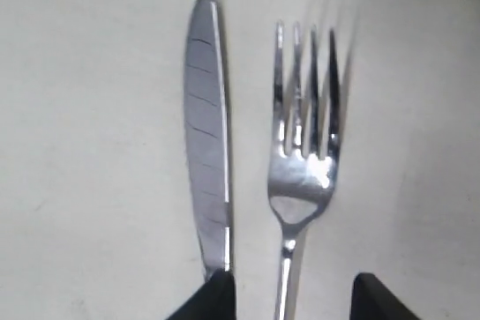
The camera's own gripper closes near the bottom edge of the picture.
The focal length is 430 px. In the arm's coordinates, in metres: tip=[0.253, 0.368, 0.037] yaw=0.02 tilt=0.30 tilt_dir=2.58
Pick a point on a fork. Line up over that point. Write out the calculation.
Fork: at (304, 168)
Spot straight below the gripper: (314, 261)
Offset right in the picture ≈ -0.004 m
Offset up in the picture ≈ 0.035 m
Picture right, in the arm's axes = (cos(yaw), sin(yaw)) = (cos(0.02), sin(0.02)) = (1.000, 0.020)
Picture up, in the arm's axes = (-sin(yaw), cos(yaw)) = (-0.020, 1.000)
Move = offset right × picture right + offset up × picture up = -0.004 × (1.000, 0.020) + 0.035 × (-0.020, 1.000) = (-0.005, 0.035) m
Goal = tip + move = (0.253, 0.368) + (-0.005, 0.035) = (0.248, 0.403) m
Distance to move = √((-0.005)² + 0.035²) = 0.035 m
Lined up before the move (within 0.02 m)? 0.035 ≥ 0.02, so no
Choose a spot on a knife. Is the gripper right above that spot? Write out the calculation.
Knife: at (207, 150)
Spot straight below the gripper: (314, 261)
Offset right in the picture ≈ -0.042 m
Offset up in the picture ≈ 0.040 m
Picture right, in the arm's axes = (cos(yaw), sin(yaw)) = (cos(0.02), sin(0.02)) = (1.000, 0.020)
Picture up, in the arm's axes = (-sin(yaw), cos(yaw)) = (-0.020, 1.000)
Move = offset right × picture right + offset up × picture up = -0.042 × (1.000, 0.020) + 0.040 × (-0.020, 1.000) = (-0.043, 0.039) m
Goal = tip + move = (0.253, 0.368) + (-0.043, 0.039) = (0.210, 0.407) m
Distance to move = √((-0.043)² + 0.039²) = 0.058 m
Lined up (within 0.02 m)? 0.058 ≥ 0.02, so no
